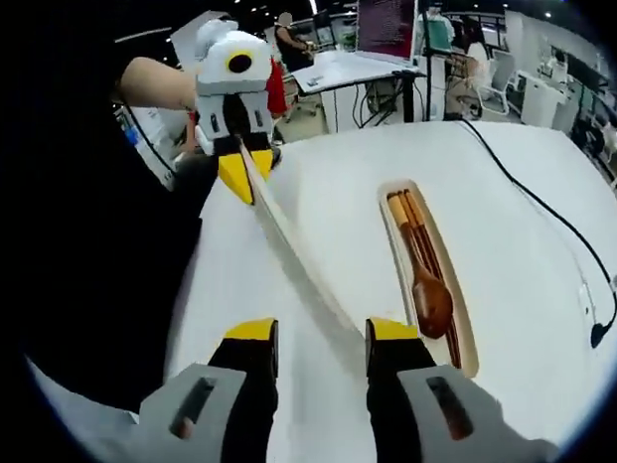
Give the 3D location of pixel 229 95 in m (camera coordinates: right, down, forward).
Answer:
(-0.086, -0.143, 0.178)

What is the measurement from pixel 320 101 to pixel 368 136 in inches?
114.07

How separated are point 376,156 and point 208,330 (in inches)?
14.21

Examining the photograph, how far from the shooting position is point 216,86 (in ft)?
0.508

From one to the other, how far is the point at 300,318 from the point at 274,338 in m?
0.110

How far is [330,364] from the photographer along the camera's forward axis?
162 millimetres

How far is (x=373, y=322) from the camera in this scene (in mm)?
99

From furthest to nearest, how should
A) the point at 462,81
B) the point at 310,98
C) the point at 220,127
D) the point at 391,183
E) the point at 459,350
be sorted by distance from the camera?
the point at 310,98, the point at 462,81, the point at 391,183, the point at 220,127, the point at 459,350

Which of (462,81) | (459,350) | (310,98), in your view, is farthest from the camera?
(310,98)

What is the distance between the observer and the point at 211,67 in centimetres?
13.2

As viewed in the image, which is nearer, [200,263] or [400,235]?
[400,235]

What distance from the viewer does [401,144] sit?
33.9 cm

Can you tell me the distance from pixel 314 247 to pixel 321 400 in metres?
0.168

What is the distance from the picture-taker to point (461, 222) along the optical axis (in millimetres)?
212

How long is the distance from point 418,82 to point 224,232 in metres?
1.924

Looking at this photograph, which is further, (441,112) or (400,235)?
(441,112)

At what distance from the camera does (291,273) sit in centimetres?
23.2

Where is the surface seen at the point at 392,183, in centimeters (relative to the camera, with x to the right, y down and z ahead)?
(11.5, -6.6, 26.5)

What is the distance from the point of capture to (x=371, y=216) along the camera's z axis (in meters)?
0.254

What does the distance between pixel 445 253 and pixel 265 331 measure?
18.2 centimetres

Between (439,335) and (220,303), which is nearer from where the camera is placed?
(439,335)

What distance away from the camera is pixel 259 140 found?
19.0 centimetres

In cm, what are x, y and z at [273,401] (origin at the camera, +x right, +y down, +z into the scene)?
(-1.5, 6.7, 6.2)
